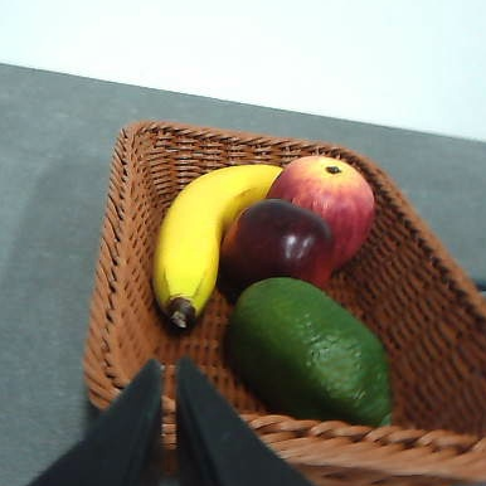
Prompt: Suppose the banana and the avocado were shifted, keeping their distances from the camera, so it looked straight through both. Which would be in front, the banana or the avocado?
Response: The avocado.

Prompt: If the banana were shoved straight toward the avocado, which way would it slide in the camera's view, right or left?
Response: Right.

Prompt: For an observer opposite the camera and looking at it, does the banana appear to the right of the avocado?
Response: Yes.

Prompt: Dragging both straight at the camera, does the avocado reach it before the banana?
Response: Yes.

